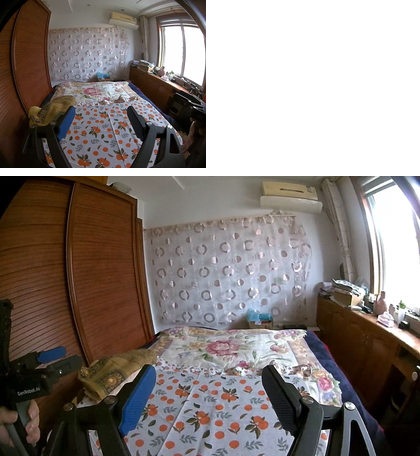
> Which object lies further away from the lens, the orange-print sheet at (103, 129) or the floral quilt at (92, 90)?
floral quilt
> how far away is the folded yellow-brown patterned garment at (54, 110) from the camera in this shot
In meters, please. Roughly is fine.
0.3
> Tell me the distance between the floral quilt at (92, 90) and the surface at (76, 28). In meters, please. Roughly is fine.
1.6
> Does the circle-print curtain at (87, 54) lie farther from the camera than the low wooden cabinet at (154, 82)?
yes
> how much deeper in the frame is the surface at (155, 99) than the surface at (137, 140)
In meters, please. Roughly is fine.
1.1
